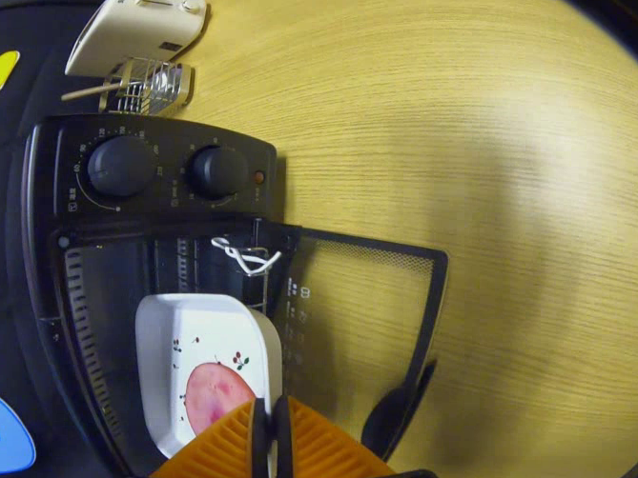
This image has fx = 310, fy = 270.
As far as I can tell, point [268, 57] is 0.283 m from the camera.
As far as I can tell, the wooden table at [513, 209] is 0.172 m from the camera.
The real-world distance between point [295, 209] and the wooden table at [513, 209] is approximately 0.172 m.
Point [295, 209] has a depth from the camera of 0.258 m.
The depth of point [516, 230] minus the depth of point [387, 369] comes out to -0.037 m.
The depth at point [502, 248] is 0.176 m.
